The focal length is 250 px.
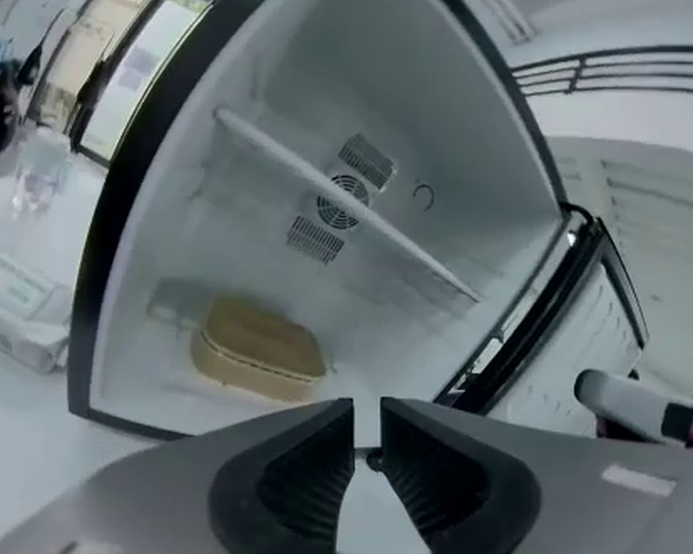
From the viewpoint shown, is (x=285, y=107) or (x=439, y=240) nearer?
(x=285, y=107)

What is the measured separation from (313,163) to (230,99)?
18.7cm

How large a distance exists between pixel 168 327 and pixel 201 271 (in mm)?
92

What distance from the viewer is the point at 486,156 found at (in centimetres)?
26.0

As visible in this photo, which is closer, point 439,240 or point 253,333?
point 253,333

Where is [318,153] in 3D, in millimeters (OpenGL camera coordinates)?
(-40, 171, -331)

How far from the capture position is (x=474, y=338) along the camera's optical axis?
11.98 inches

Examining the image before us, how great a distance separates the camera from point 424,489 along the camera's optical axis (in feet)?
0.230

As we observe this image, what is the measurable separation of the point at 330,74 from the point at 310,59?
34 mm

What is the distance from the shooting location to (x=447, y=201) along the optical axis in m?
0.426

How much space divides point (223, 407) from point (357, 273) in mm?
287

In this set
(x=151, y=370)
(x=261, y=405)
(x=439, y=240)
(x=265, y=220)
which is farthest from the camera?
(x=439, y=240)

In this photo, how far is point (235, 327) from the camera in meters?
0.292

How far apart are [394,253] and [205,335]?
0.324 m

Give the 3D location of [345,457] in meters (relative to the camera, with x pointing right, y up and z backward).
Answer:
(-0.001, -0.075, -0.091)

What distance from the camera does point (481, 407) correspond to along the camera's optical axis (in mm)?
276

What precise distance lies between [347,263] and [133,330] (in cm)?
31.6

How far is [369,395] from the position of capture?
15.84 inches

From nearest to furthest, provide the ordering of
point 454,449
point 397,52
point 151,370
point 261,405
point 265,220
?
point 454,449
point 397,52
point 151,370
point 261,405
point 265,220

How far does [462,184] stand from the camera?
14.72 inches

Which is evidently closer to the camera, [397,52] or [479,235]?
[397,52]

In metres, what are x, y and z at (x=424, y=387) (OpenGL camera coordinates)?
(0.109, -0.158, -0.332)

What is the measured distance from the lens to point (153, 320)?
27.2 cm
